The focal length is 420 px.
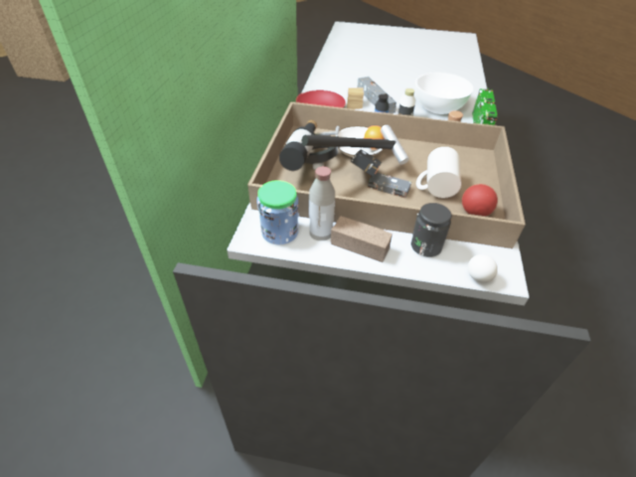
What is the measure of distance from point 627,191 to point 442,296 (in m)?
1.337

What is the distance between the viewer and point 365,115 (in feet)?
3.957

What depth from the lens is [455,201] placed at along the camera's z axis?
1038 millimetres

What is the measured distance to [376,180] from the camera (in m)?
1.056

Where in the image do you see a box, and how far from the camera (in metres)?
[366,162], 1.007 metres

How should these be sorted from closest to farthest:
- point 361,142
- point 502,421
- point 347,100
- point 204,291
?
point 204,291 → point 502,421 → point 361,142 → point 347,100

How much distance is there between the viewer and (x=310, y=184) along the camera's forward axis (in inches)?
42.30

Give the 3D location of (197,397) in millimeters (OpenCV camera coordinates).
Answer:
(-403, 529, 1408)

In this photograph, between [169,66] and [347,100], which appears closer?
[169,66]

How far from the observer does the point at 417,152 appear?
1186 millimetres

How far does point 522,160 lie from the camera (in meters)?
2.423

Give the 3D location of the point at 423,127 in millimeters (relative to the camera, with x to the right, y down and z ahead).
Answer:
(300, -314, 1196)

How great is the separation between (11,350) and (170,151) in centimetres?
110.5

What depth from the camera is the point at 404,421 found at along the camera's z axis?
92.0 centimetres

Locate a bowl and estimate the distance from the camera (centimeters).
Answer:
(443, 89), 140.0 centimeters

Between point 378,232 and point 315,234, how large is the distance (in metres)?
0.137

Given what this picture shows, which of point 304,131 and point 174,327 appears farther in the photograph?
point 174,327

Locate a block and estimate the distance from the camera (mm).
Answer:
(355,97), 1333 mm

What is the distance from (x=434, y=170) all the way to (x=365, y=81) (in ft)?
1.858

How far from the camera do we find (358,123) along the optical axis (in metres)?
1.228
